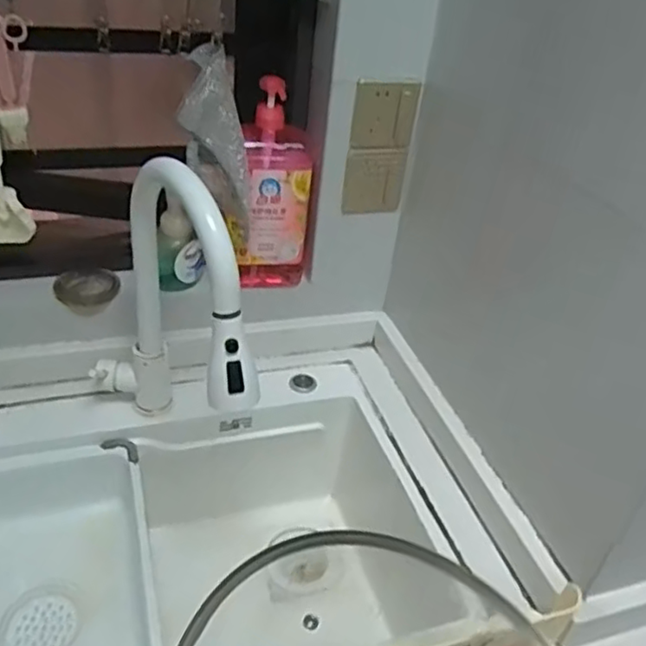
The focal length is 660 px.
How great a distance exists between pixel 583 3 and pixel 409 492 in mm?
621

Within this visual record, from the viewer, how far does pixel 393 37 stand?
0.80m

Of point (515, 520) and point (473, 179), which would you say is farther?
point (473, 179)

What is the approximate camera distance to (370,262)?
0.98m

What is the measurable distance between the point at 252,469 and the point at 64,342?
0.34 metres

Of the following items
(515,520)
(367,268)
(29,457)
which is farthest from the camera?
(367,268)

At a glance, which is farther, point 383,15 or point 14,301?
point 14,301

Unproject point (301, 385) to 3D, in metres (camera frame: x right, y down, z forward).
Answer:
(-0.031, 0.092, 0.966)

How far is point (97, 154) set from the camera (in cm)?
83.7

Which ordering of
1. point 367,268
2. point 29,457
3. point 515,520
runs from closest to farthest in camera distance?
point 515,520 < point 29,457 < point 367,268

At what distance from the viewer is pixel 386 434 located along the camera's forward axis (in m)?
0.90

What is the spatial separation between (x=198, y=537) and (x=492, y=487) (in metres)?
0.46

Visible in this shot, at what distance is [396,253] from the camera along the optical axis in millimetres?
985

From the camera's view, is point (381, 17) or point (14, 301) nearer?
point (381, 17)

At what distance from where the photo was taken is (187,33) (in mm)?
752

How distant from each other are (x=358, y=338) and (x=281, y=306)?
13.9 cm

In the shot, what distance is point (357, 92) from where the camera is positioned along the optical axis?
32.27 inches

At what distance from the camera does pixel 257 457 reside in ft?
3.34

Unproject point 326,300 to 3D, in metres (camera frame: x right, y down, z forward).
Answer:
(0.005, -0.035, 1.002)

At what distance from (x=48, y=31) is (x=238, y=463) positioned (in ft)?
2.08

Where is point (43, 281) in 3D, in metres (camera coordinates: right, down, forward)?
(-0.370, -0.054, 0.873)

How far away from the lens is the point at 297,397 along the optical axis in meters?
0.95

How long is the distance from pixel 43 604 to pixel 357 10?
0.80 metres
